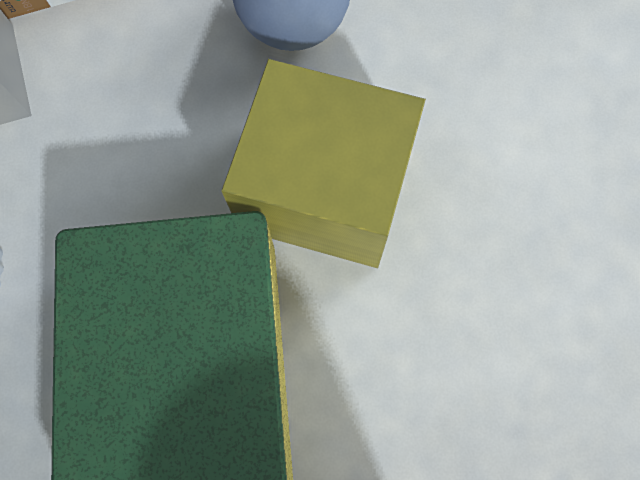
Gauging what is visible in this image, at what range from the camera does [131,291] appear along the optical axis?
189 mm

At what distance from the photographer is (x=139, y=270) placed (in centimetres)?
19.0

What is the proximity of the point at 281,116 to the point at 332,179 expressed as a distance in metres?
0.026

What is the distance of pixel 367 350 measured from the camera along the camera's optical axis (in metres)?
0.219

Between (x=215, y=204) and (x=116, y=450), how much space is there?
9.2cm

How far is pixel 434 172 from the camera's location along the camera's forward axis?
23.6cm

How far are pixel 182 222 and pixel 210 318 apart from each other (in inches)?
1.19

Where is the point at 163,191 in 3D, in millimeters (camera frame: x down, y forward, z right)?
(-17, 236, -56)

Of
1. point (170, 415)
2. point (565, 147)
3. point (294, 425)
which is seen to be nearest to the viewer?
point (170, 415)

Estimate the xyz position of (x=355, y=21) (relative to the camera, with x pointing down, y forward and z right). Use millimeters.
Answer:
(-85, 254, 14)

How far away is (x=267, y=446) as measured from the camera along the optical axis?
17.6cm

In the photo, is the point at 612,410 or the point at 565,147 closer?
the point at 612,410

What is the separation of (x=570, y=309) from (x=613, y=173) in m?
0.054

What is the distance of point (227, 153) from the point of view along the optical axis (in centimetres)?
23.9

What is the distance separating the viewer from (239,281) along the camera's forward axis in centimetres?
18.9

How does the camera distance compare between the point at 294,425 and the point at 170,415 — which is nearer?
the point at 170,415

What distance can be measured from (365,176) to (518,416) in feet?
0.307

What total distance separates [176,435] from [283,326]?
0.186 feet

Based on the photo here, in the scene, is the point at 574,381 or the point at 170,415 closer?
the point at 170,415

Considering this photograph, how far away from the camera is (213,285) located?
189 mm

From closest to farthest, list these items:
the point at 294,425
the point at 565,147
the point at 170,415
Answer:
the point at 170,415 → the point at 294,425 → the point at 565,147

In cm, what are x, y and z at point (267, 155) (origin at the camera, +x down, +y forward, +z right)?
(-2.5, 19.6, -1.6)

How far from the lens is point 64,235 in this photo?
193 millimetres
